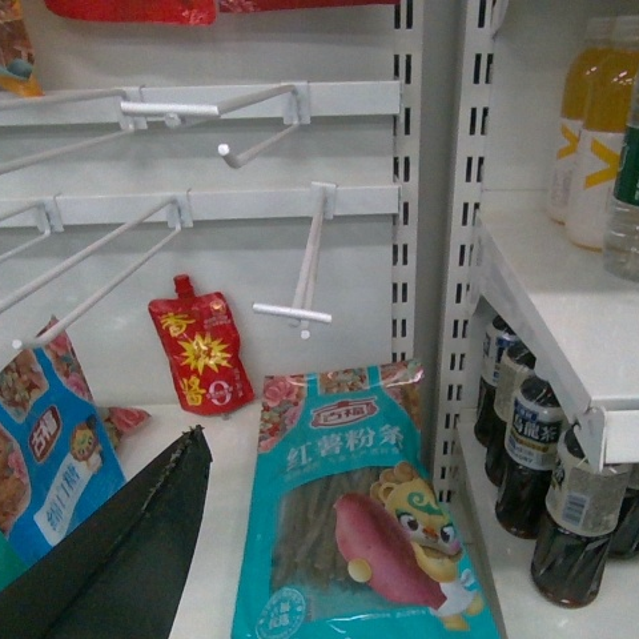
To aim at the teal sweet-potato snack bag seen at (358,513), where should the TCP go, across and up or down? 2.3cm to the left and 30.1cm down.
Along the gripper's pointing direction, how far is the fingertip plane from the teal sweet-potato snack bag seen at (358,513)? Around 24.8cm.
